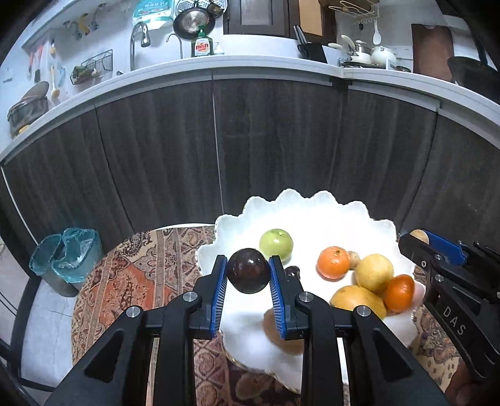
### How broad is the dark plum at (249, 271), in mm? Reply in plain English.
To fit around the dark plum at (249, 271), the fingers should spread 25 millimetres.

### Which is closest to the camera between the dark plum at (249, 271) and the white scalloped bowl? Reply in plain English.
Measured from the camera, the closer of the dark plum at (249, 271) and the white scalloped bowl is the dark plum.

